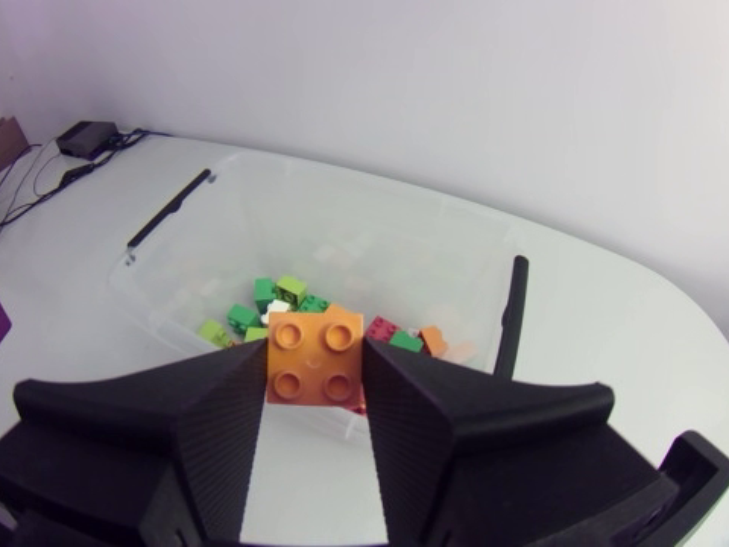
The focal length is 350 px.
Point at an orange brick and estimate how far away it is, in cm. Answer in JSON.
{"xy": [313, 353], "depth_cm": 10.2}
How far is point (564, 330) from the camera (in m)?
0.350
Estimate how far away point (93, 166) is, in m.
0.717
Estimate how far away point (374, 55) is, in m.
0.434
